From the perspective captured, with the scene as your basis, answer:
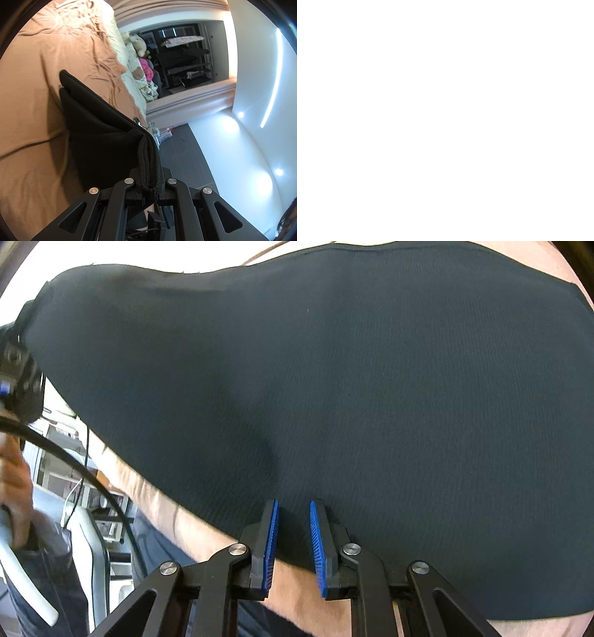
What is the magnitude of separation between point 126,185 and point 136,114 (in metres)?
0.930

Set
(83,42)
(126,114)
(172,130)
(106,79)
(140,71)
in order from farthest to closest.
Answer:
(172,130)
(140,71)
(126,114)
(106,79)
(83,42)

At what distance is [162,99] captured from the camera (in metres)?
1.798

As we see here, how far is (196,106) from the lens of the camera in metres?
1.866

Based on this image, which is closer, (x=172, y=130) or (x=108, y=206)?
(x=108, y=206)

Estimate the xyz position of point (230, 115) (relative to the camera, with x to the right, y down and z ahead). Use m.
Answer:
(1.721, -0.258, 1.937)

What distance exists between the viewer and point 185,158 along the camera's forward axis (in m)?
1.789

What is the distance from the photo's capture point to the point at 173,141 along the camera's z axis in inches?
81.21

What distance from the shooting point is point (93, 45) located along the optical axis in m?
0.469

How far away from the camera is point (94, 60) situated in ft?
1.572

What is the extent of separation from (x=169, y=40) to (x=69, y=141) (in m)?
2.010

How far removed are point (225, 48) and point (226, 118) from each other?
1.385m

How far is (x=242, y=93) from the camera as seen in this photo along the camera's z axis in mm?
1344

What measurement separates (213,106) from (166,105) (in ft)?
3.188

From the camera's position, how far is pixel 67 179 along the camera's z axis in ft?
0.618

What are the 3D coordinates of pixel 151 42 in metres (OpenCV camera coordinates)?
(0.057, -1.758, 1.856)

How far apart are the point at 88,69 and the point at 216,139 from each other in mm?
2075

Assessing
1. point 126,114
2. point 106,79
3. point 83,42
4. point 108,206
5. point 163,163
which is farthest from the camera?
point 163,163

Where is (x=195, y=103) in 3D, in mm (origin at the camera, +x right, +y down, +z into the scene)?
(813, -432, 1818)

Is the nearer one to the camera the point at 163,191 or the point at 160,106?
the point at 163,191

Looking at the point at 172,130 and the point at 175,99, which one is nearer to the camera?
the point at 175,99

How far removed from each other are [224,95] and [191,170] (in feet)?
4.846

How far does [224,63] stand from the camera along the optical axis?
154.3 centimetres
